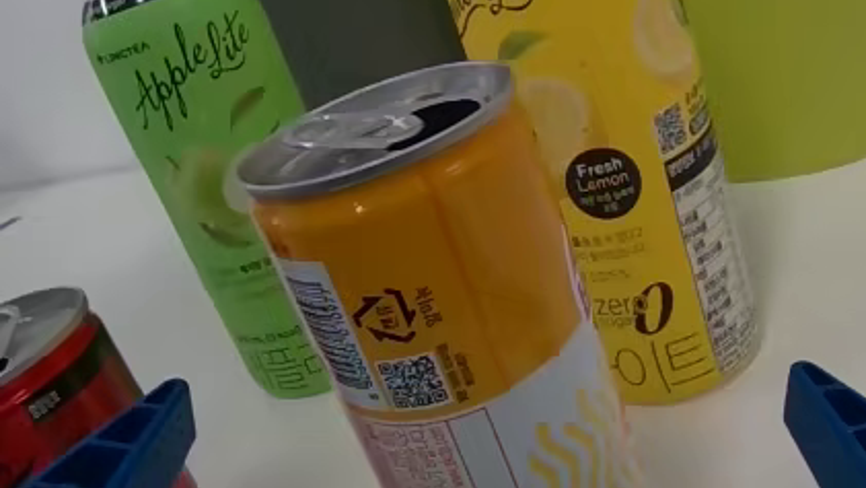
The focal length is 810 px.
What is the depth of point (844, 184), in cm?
33.6
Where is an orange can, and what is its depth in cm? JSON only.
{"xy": [480, 386], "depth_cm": 13.4}
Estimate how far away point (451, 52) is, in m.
0.442
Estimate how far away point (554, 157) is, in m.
0.221
